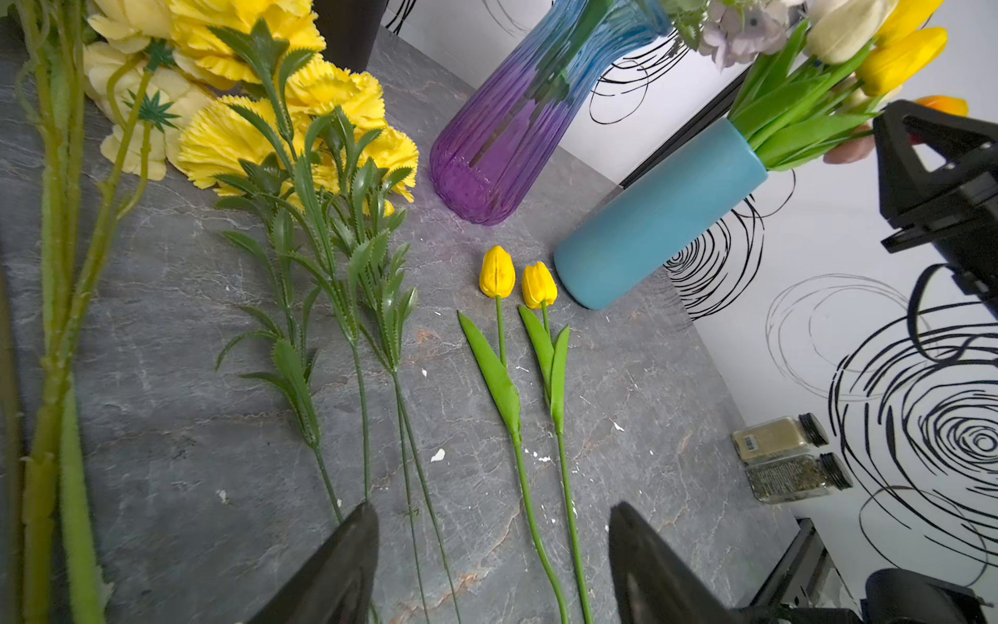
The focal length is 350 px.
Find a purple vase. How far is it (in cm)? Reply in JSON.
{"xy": [494, 148], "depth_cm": 32.0}
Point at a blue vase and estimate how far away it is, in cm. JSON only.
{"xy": [677, 200], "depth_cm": 34.4}
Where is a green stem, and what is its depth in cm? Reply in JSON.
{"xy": [566, 484], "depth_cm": 27.8}
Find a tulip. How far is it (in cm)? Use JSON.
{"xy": [892, 63], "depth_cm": 26.0}
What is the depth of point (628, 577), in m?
0.081
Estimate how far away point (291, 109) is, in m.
0.202
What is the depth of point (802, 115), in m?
0.291
